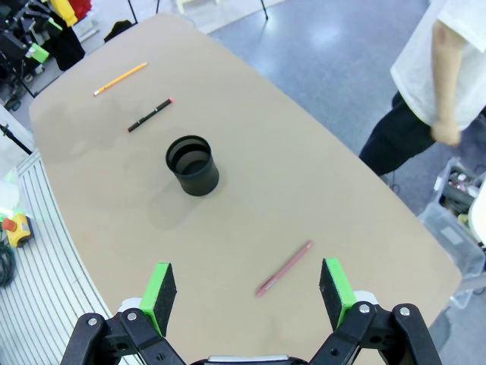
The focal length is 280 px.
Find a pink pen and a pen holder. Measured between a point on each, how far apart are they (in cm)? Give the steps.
Pink pen: pixel (262, 289), depth ≈ 46.7 cm
Pen holder: pixel (187, 156), depth ≈ 53.4 cm
Difference across the image ≈ 28.1 cm
Depth difference = 53.4 − 46.7 = 6.7 cm
Straight-line distance = √(difference across the image² + depth difference²) = √(28.1² + 6.7²) = 28.9 cm
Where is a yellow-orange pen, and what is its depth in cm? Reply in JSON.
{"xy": [118, 79], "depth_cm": 69.6}
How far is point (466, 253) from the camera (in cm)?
121.9
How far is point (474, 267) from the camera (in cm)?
114.8
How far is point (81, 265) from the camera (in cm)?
63.8
